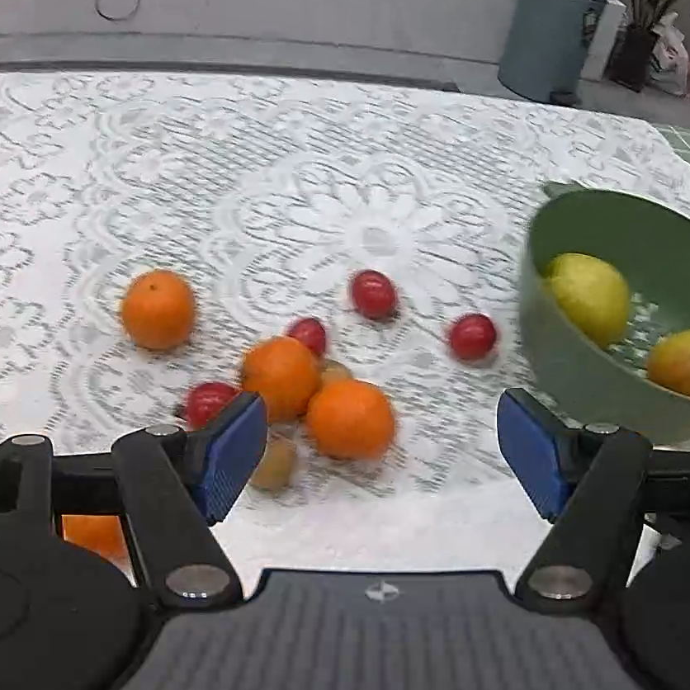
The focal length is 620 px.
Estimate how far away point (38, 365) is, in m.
0.318
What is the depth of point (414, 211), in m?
0.504
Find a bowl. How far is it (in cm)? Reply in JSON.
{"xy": [687, 280], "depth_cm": 43.4}
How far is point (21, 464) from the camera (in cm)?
8.2
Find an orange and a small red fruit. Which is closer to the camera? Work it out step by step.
Orange: pixel (347, 418), depth ~ 29.6 cm
Small red fruit: pixel (471, 336), depth ~ 38.1 cm
Depths: 29.6 < 38.1
Closer to the camera: orange
